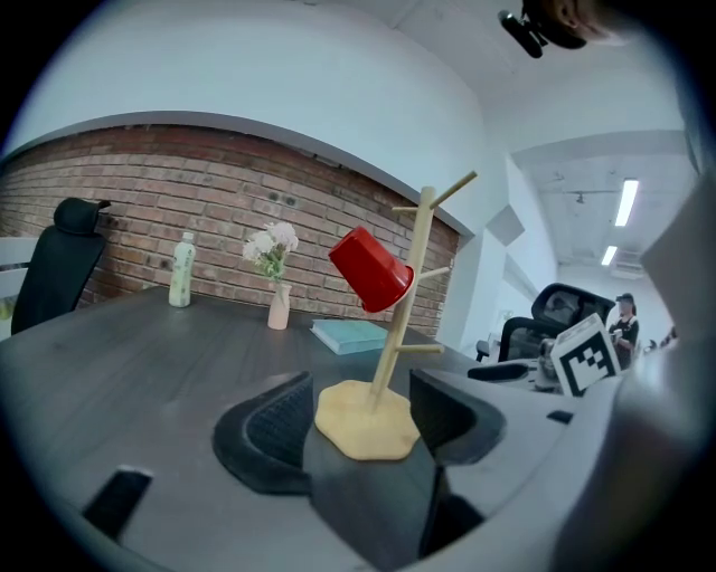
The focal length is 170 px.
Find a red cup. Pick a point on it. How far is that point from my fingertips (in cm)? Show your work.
Where the fingertips would meet: at (371, 363), depth ≈ 11.0 cm
Red cup: at (374, 273), depth ≈ 16.0 cm
Ahead = object depth - fingertip depth = 16.0 - 11.0 = 5.0 cm
Right of the fingertips ≈ 0.6 cm
Down from the fingertips ≈ -6.6 cm
Distance = sqrt(ahead^2 + right^2 + down^2) = sqrt(5.0^2 + 0.6^2 + (-6.6)^2) = 8.3 cm
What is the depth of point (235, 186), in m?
0.522
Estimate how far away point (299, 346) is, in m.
0.393
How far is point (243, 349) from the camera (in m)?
0.302
